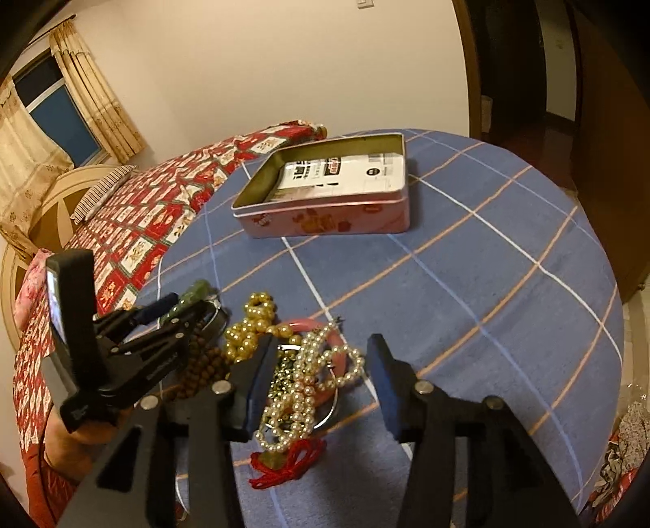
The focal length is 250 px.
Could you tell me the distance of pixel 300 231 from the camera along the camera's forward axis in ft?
0.888

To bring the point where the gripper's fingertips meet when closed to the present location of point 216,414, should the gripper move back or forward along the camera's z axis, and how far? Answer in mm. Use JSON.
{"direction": "back", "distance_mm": 65}

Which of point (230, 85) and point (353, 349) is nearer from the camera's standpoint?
point (353, 349)

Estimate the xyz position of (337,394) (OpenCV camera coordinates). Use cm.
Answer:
(1.4, 8.1, 15.8)

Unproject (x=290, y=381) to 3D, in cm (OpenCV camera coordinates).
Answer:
(-1.9, 7.2, 16.2)

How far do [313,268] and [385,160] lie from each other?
0.200m

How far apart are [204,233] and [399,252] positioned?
272mm

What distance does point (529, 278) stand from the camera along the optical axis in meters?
0.155

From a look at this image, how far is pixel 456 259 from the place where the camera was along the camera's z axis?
19.5 cm

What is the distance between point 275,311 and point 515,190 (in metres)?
0.303

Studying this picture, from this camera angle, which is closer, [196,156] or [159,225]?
[159,225]

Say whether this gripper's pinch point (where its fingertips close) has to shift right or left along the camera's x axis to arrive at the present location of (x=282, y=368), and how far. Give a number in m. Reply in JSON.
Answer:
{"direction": "left", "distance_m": 0.026}

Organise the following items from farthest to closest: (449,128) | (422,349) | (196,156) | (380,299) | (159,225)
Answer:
1. (449,128)
2. (196,156)
3. (159,225)
4. (380,299)
5. (422,349)

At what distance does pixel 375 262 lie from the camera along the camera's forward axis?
222mm

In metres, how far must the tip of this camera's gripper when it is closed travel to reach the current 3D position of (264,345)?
0.032

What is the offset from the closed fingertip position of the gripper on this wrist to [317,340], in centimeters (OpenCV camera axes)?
(-0.1, 0.7, 3.6)

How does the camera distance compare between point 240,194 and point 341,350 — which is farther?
point 240,194

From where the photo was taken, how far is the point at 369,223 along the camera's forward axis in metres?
0.235

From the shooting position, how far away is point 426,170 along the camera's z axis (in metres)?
0.284

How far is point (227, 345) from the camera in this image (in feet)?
0.646

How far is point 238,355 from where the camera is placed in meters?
0.188

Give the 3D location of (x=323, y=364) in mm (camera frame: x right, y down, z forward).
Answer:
(4, 57, 158)

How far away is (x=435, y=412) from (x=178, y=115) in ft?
8.374

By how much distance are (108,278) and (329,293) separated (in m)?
0.473

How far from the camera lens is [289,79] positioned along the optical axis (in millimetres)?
1168

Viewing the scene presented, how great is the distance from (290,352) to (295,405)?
0.046 meters

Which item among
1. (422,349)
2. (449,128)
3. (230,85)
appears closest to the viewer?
(422,349)
